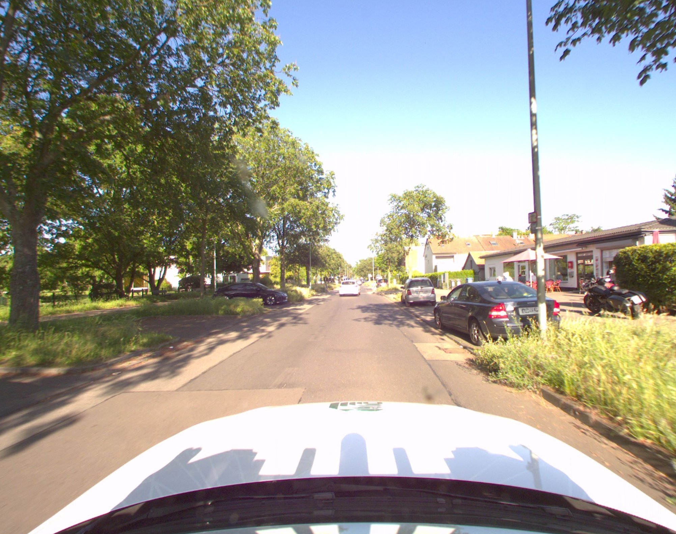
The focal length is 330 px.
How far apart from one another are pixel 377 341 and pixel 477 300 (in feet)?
8.38

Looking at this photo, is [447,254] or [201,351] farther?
[447,254]

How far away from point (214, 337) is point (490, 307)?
7.56 metres

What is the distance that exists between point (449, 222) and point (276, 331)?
17082mm

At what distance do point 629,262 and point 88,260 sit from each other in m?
27.4

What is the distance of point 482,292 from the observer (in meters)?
7.24

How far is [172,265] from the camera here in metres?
30.2

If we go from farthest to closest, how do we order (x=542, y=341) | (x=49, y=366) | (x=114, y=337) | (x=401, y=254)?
(x=401, y=254)
(x=114, y=337)
(x=49, y=366)
(x=542, y=341)

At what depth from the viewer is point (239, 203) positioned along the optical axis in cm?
1437

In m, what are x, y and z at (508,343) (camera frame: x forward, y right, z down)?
(4.89, 2.62, 1.16)

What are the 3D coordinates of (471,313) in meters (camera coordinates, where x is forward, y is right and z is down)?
(7.30, 3.06, 1.06)

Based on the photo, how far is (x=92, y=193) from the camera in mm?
8740

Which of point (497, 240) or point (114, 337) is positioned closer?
point (114, 337)

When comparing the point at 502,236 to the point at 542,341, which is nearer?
the point at 542,341

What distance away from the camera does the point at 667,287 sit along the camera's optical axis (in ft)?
30.3

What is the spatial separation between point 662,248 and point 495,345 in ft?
27.4

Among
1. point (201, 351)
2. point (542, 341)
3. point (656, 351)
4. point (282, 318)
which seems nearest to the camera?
point (656, 351)

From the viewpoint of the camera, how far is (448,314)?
30.1 ft

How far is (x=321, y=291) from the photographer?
135ft

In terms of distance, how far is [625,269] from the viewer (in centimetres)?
1055

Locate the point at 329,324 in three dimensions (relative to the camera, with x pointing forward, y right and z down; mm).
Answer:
(11271, -289, 1976)

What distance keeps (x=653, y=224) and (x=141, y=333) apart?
22.6 m

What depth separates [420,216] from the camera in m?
22.3
